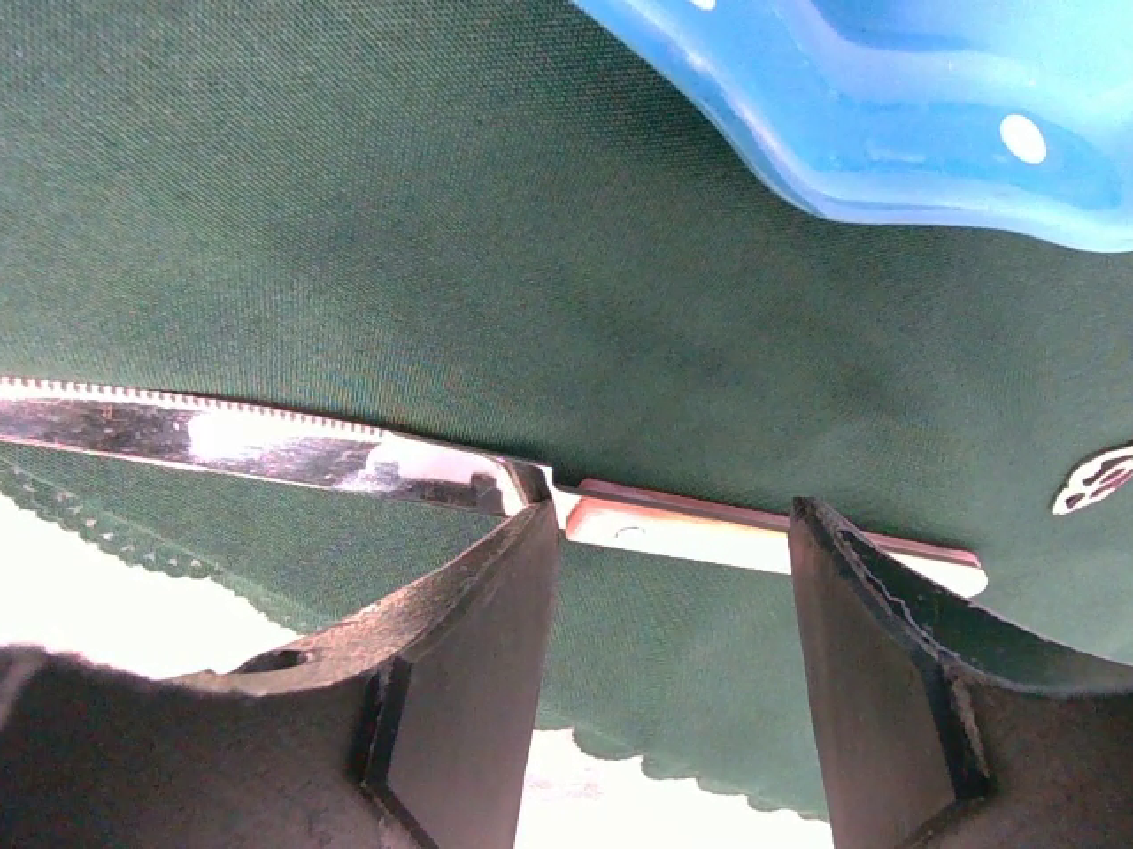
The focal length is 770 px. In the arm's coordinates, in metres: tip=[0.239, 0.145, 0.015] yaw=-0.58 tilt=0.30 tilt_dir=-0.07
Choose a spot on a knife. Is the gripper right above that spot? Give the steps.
Knife: at (728, 535)
Where the gripper would land: (659, 482)
Error right in the picture ≈ 0.015 m
Error up in the picture ≈ -0.017 m
Picture right, in the arm's axes = (cos(yaw), sin(yaw)) = (cos(-0.58), sin(-0.58)) = (0.836, -0.548)
Picture up, in the arm's axes = (-sin(yaw), cos(yaw)) = (0.548, 0.836)
Move = error right * picture right + error up * picture up = 0.015 * (0.836, -0.548) + (-0.017) * (0.548, 0.836) = (0.003, -0.022) m
Target = tip + move = (0.239, 0.145) + (0.003, -0.022) = (0.242, 0.123) m
Distance to move = sqrt(0.003^2 + (-0.022)^2) = 0.022 m
Lined up (within 0.02 m)? 0.022 >= 0.02, so no
